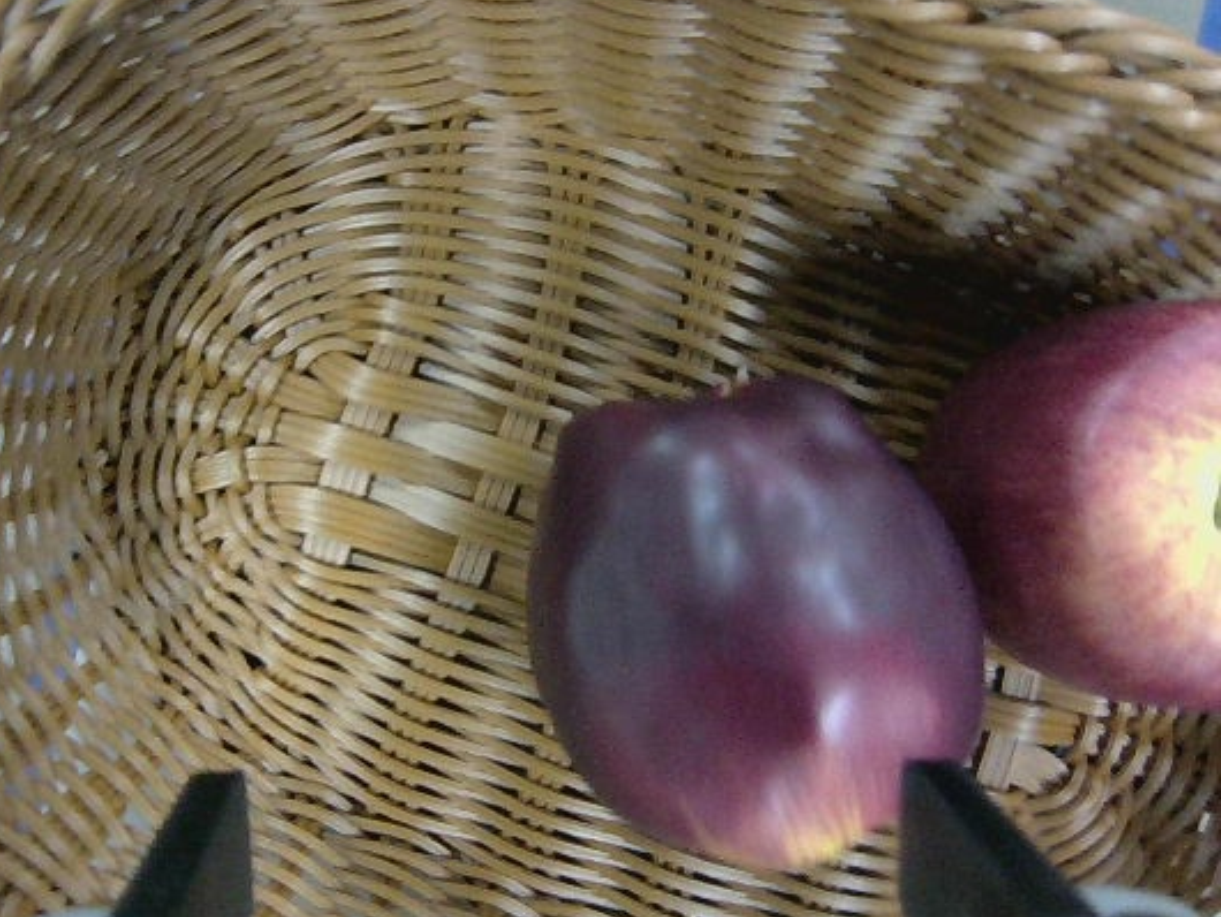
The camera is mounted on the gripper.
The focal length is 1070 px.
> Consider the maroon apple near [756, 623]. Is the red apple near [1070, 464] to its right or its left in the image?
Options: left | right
right
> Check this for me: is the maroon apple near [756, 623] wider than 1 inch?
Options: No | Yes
Yes
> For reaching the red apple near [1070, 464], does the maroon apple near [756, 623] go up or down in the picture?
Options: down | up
up
